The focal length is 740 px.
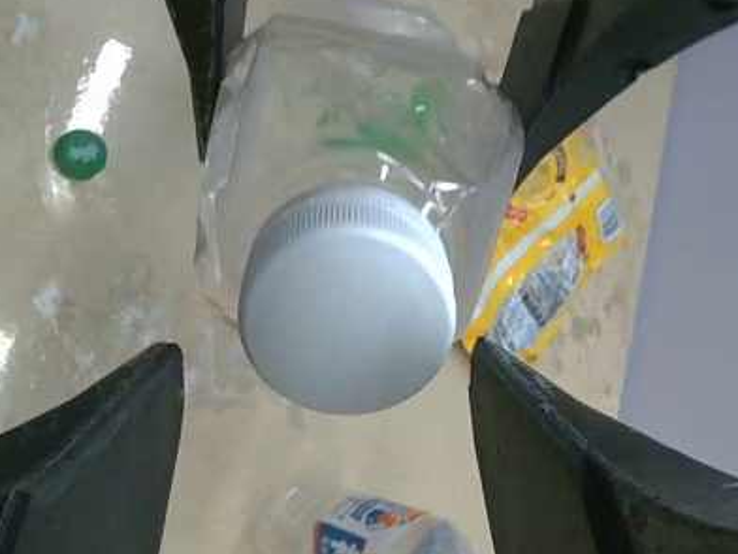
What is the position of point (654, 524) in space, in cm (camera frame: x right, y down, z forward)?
(2.5, 2.2, 6.7)

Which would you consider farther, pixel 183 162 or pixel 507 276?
pixel 507 276

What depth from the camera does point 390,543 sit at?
1.328 feet

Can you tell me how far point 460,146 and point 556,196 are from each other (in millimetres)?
512

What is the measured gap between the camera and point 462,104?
0.584 ft

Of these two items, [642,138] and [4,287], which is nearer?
[4,287]

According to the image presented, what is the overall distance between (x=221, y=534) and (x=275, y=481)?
52mm

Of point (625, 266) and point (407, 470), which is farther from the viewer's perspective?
point (625, 266)

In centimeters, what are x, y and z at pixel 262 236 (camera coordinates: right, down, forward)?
(-1.9, -0.7, 13.2)

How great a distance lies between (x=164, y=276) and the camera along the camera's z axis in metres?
0.474

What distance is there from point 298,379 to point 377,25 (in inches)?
4.14

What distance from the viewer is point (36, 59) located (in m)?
0.431

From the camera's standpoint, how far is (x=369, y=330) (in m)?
0.129

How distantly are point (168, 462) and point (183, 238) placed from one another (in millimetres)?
361

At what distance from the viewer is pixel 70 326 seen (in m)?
0.435

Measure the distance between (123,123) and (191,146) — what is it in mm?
48

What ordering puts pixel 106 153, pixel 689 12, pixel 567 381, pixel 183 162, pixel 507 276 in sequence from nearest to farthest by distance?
pixel 689 12 < pixel 106 153 < pixel 183 162 < pixel 507 276 < pixel 567 381

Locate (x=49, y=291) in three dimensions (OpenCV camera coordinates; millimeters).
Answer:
(-189, 8, 429)

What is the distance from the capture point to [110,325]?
45.0cm

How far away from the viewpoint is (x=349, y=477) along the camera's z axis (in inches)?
21.84

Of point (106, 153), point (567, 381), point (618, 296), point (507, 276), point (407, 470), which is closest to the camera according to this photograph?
point (106, 153)

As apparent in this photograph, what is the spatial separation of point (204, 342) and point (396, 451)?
187 millimetres

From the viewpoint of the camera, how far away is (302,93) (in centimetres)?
17.1
